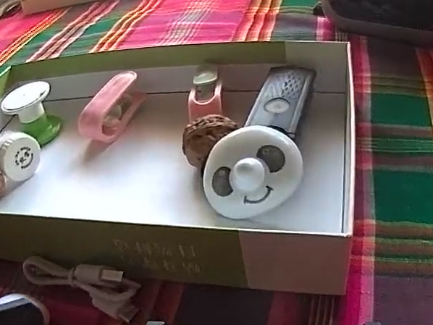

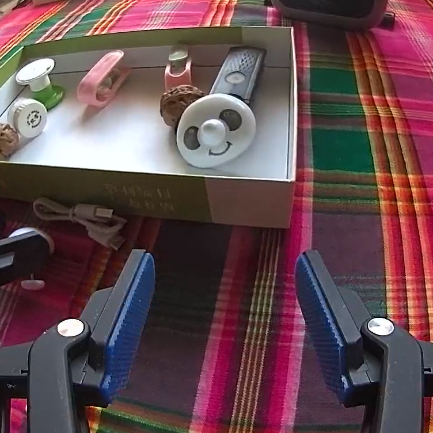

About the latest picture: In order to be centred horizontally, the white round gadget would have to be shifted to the right.
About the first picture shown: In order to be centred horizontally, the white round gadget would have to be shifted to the right.
